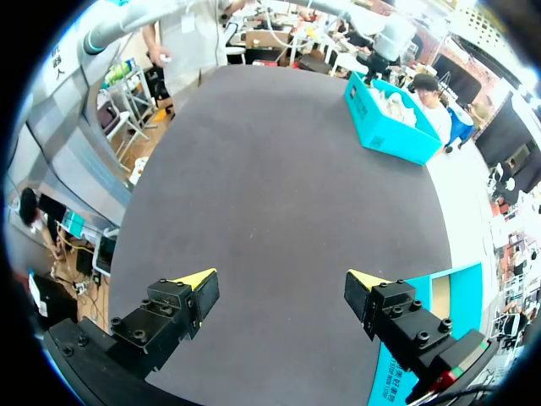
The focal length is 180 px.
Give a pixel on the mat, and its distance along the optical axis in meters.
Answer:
(279, 169), 0.425 meters

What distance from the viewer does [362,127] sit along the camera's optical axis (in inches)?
19.76

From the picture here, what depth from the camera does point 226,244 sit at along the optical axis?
0.34 m

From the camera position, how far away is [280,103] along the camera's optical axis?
557 millimetres

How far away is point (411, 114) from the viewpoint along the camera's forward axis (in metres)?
0.49

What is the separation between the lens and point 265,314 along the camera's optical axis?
28.6cm

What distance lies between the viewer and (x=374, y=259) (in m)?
0.35

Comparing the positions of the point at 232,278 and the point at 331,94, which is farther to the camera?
the point at 331,94

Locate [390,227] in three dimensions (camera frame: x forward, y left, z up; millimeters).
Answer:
(391, -272, -50)

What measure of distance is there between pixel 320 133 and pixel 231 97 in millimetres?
362

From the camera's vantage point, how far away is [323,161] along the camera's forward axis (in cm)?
45.4

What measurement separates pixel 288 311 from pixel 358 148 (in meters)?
0.49

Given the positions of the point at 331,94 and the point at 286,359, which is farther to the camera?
the point at 331,94

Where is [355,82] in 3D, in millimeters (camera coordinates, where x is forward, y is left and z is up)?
(524, -284, 489)

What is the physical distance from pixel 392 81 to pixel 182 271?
405.6 centimetres

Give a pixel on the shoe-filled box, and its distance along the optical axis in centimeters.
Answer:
[385,128], 41.8 centimeters

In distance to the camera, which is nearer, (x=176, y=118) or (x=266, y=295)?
(x=266, y=295)

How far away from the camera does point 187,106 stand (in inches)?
20.44

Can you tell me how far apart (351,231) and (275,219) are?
0.17 m
